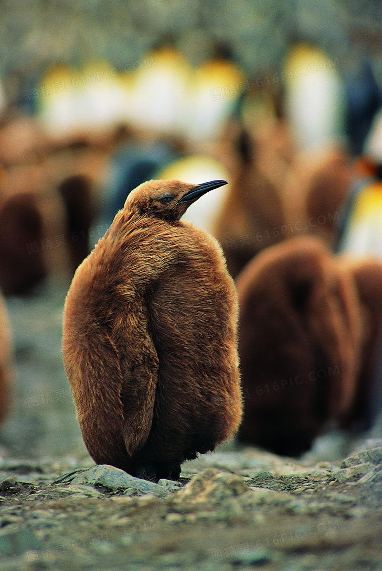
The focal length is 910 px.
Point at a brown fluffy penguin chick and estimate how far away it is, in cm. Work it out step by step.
Location: (153, 338)
Edge pixels: (149, 477), (156, 180)
Span in the image = sqrt((156 - 149)^2 + (477 - 180)^2) = 297 px
True span: about 70.0 cm
Depth = focal length * true span / span in the image = 910 * 70.0 / 297 = 214.5 cm
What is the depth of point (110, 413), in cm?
214.2
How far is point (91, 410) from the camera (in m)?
2.160
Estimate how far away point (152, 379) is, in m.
2.114
